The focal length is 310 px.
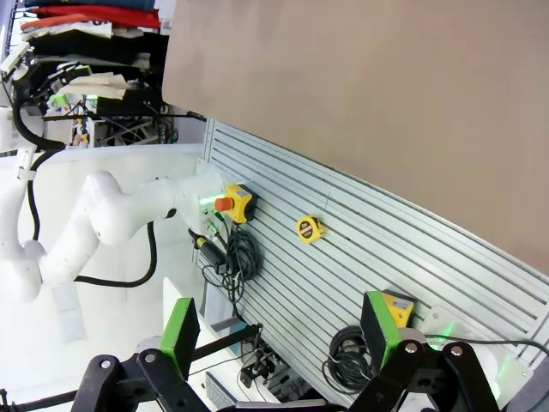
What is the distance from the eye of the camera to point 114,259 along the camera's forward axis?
192.8 centimetres

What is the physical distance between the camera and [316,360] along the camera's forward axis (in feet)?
2.46

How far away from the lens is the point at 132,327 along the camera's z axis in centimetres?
223.8

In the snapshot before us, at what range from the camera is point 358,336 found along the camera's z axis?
1.982 ft

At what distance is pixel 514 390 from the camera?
0.36 metres

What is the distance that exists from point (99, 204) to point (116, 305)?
1.75m

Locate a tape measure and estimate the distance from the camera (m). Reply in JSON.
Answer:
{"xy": [310, 228], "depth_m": 0.683}

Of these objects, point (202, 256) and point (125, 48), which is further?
point (125, 48)

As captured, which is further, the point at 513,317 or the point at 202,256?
the point at 202,256

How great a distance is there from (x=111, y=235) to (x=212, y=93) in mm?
415

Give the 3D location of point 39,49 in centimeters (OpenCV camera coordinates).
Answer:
(-122.5, -84.0, 112.0)

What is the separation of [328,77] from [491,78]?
0.798 ft

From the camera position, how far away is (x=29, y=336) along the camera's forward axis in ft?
5.15

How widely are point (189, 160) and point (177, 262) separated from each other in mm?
802

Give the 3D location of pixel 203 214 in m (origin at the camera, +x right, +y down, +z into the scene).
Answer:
(-0.204, 0.008, 0.879)

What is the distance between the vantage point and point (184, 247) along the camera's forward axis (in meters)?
2.33

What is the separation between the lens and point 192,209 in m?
0.86

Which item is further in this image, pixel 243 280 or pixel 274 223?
pixel 243 280
